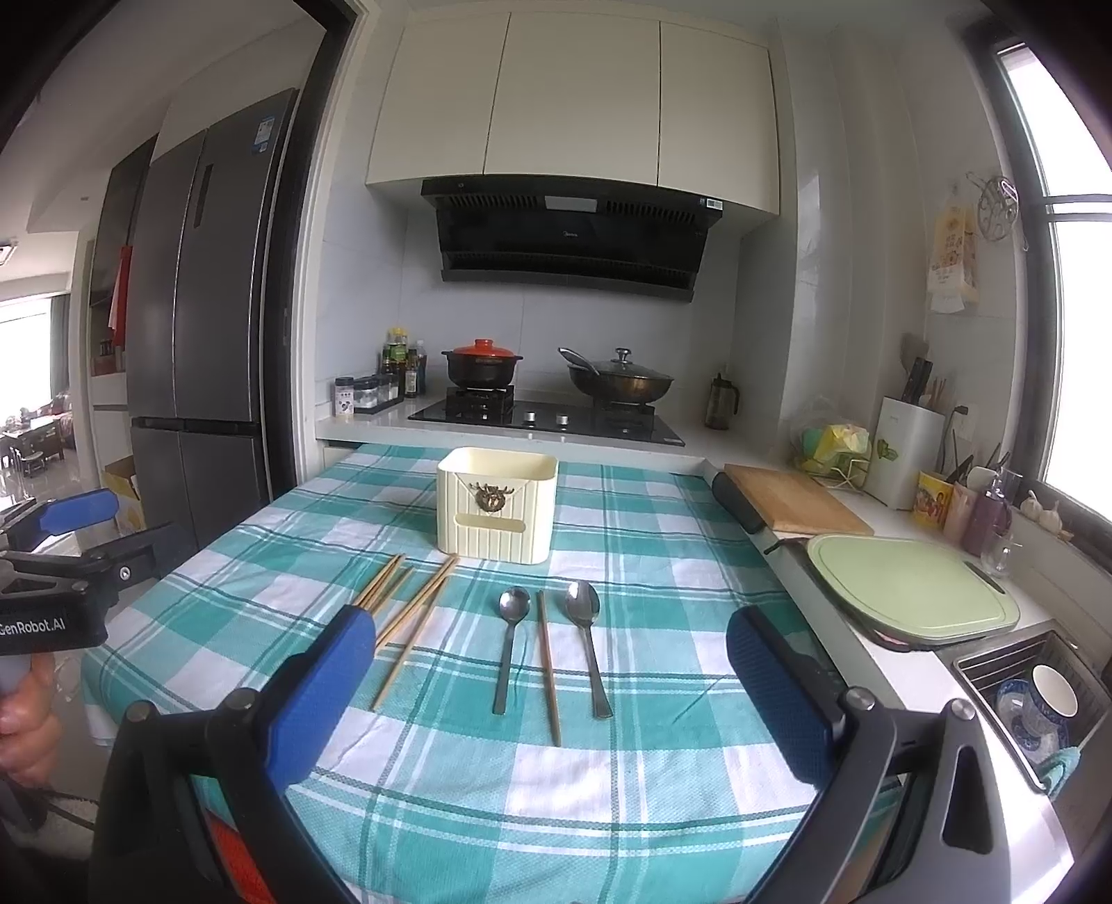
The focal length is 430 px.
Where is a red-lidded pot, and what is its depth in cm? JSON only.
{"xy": [480, 365], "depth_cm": 121.2}
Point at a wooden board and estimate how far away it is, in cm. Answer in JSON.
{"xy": [789, 500], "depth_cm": 69.4}
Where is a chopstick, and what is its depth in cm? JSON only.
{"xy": [546, 654], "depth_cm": 41.6}
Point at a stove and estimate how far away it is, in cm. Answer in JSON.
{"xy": [465, 406], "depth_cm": 124.7}
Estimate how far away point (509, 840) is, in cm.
21.4
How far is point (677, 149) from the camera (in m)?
0.92
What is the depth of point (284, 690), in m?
0.07
